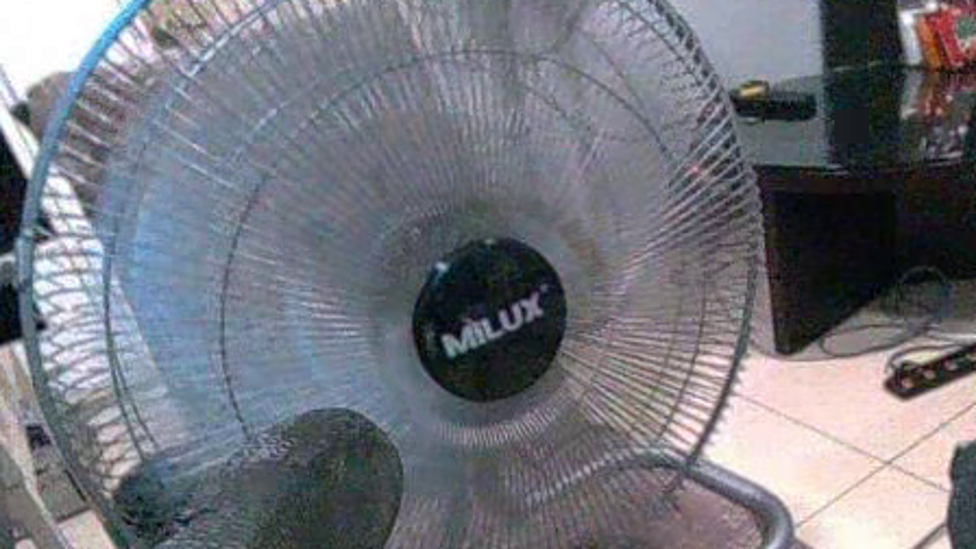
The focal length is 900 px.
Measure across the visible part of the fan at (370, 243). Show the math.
Physical size ≈ 39.1 cm
Opposite edges: (55, 122), (731, 382)
Size in pixels = √((731 − 55)² + (382 − 122)²) = 724 px
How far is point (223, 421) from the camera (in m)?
0.431
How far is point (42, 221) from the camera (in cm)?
40.1
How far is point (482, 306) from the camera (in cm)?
45.9
